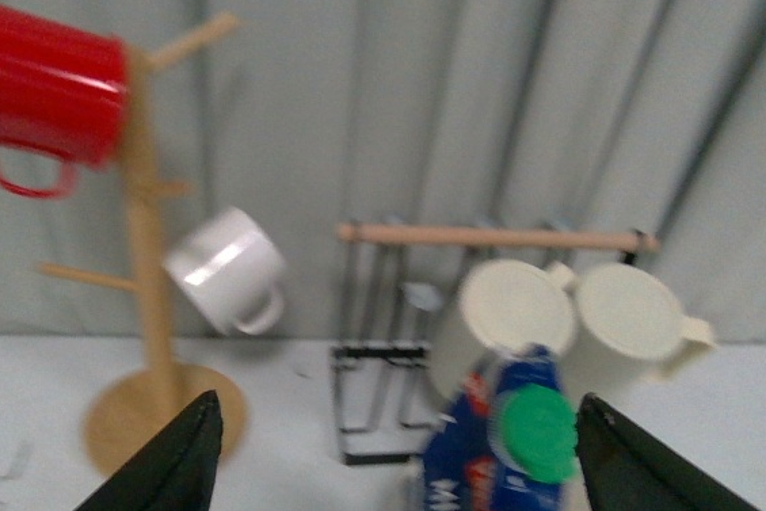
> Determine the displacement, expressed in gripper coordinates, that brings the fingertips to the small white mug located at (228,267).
Left: 8.3 cm, down: 10.3 cm, forward: 24.4 cm
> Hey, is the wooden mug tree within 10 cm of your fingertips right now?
No
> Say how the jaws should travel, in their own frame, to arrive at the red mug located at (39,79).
Left: 14.7 cm, up: 2.7 cm, forward: 18.4 cm
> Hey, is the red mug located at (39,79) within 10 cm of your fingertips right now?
No
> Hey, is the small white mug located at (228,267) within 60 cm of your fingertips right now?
Yes
